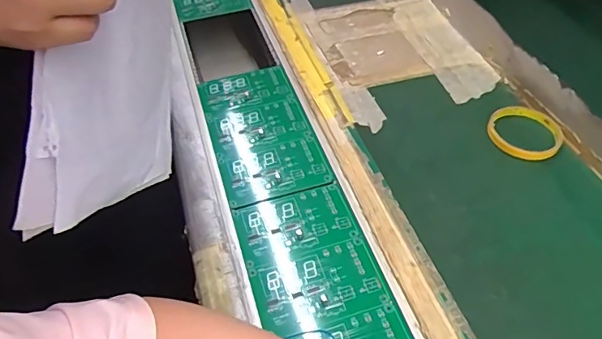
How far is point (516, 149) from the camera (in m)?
0.578
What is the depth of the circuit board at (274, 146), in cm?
61.8
